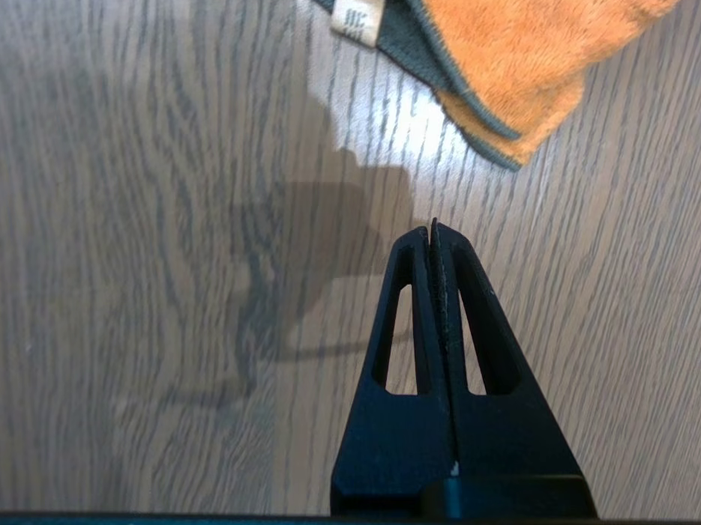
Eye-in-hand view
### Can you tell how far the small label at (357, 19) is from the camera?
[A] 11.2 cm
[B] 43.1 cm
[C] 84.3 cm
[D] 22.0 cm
[D] 22.0 cm

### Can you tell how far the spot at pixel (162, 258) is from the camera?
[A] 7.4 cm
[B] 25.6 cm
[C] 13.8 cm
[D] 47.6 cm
[B] 25.6 cm

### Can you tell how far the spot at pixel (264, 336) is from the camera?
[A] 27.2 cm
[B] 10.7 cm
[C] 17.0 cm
[A] 27.2 cm

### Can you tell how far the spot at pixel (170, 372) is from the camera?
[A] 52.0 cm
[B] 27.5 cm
[B] 27.5 cm

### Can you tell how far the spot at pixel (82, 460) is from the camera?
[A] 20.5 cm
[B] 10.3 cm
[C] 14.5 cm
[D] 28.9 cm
[D] 28.9 cm

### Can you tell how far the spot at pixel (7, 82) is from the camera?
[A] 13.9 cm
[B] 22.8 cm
[B] 22.8 cm

